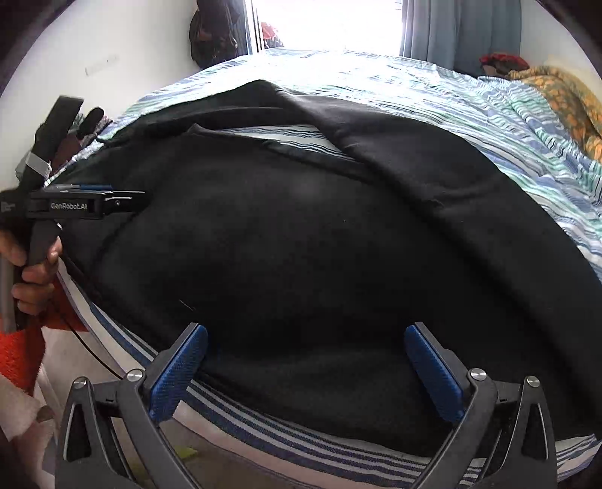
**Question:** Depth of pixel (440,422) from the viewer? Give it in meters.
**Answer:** 0.073 meters

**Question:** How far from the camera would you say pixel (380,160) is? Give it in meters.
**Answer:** 0.154 meters

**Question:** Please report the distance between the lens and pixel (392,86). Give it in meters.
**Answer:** 0.451 meters

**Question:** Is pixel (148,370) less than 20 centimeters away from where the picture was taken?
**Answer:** yes

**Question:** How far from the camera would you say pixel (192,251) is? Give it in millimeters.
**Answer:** 130 millimeters

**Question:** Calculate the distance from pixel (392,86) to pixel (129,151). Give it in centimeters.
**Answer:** 60.3 centimeters

